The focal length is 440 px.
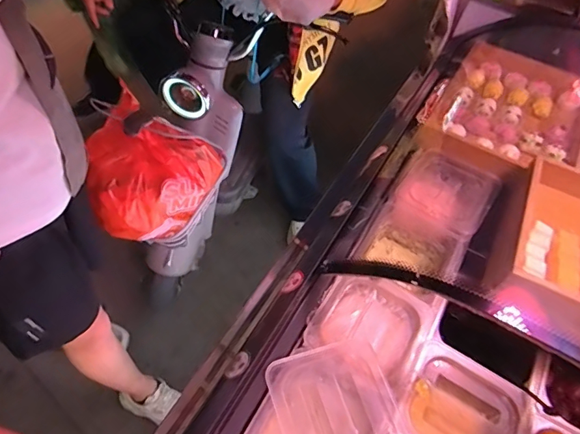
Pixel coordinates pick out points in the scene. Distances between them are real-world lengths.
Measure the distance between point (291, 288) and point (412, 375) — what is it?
0.217 m

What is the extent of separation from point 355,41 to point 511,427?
1954mm

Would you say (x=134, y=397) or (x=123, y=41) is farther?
(x=123, y=41)

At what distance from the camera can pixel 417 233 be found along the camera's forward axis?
88.2 centimetres

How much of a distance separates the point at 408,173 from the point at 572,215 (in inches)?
11.39

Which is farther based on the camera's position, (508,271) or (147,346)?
(147,346)

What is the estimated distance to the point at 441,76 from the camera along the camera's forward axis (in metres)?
1.177

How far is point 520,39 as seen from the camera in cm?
116.5

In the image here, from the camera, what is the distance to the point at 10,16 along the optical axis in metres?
0.568

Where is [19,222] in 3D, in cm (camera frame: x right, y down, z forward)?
(-44.1, 0.9, 68.6)

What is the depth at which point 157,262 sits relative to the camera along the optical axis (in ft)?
4.334

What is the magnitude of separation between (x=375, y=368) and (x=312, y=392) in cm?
10.1

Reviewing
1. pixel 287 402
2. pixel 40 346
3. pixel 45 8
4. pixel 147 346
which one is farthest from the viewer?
pixel 45 8

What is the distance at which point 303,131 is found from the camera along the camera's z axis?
148.4 cm

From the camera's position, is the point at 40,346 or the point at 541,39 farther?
the point at 541,39

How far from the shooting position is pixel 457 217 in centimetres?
87.1

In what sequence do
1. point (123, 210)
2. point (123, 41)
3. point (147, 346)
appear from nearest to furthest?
point (123, 210), point (147, 346), point (123, 41)

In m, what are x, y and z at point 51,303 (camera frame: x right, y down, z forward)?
(-0.459, 0.166, 0.814)

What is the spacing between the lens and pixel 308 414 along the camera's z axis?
0.617 metres

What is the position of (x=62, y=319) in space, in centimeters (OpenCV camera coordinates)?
(-45.8, 20.7, 85.5)

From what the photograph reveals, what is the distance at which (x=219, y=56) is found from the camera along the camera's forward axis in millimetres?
1123

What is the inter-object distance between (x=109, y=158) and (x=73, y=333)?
0.391 meters

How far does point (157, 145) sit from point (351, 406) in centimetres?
67.9
